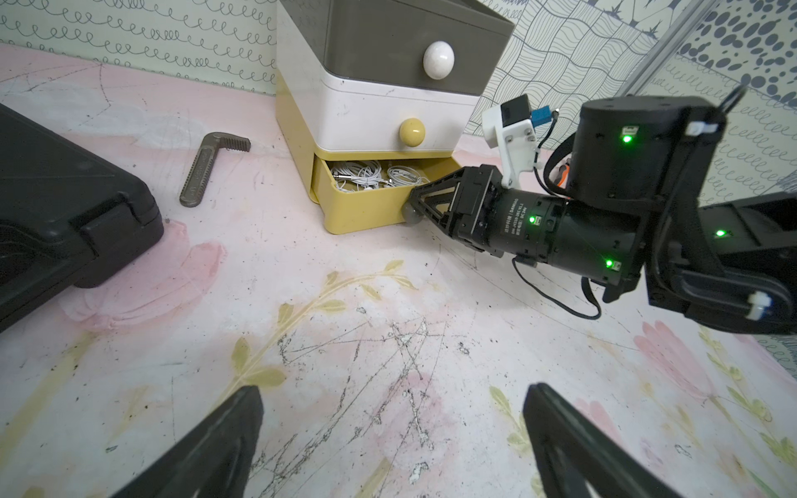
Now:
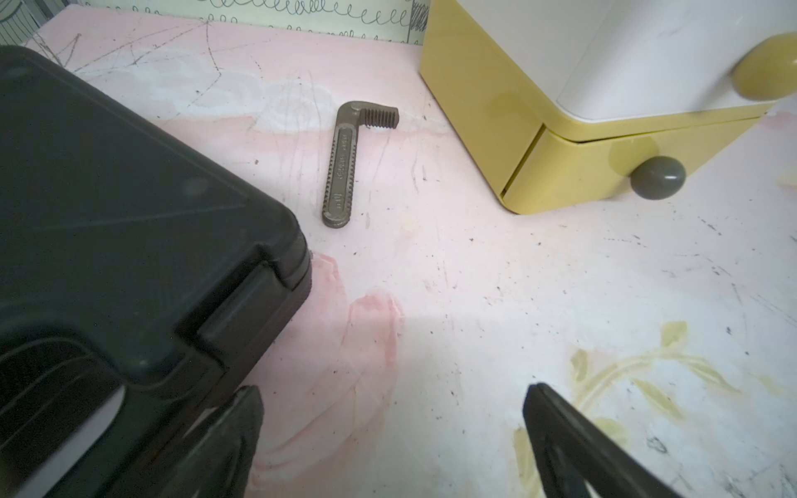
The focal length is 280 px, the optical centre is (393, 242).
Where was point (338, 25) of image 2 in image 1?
[221, 77]
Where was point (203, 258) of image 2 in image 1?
[87, 195]
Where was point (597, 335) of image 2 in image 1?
[348, 265]
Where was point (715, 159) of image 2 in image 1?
hidden
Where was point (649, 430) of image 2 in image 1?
[360, 304]
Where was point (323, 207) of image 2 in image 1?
[180, 194]
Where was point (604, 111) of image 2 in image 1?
[330, 145]
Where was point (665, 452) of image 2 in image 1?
[364, 313]
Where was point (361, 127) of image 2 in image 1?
[222, 149]
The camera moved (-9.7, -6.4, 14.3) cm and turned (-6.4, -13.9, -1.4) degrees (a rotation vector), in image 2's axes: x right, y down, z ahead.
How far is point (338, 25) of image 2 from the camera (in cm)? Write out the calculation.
Same point in image 1: (221, 77)
Lens distortion: small, but non-square pixels can throw off triangulation
Estimated depth ≈ 34.9 cm
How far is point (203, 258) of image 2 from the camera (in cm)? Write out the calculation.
Same point in image 1: (87, 195)
Lens distortion: small
Without the rotation = (87, 195) rotated by (6.4, 13.9, 1.4) degrees = (203, 169)
Shift in y = 169 − 258 = -89 px
Pixels from centre = 169 − 242 = -73 px
Depth = (focal length × move down − pixels from centre × move ahead) / shift = (280 × (-6.4) − (-73) × 14.3) / (-89) = (-1792 − (-1043.9)) / (-89) = -748.1 / (-89) = 8.4 cm
